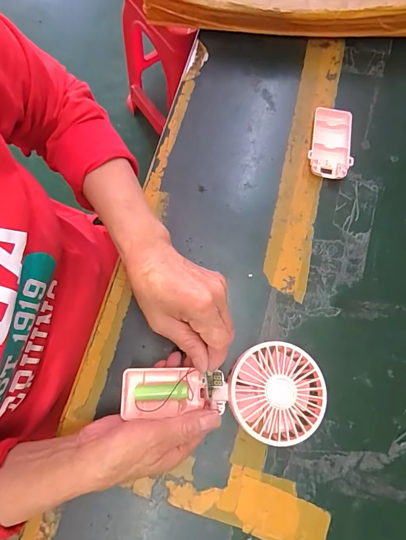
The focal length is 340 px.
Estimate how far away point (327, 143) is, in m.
0.412
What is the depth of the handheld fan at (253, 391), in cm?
31.3
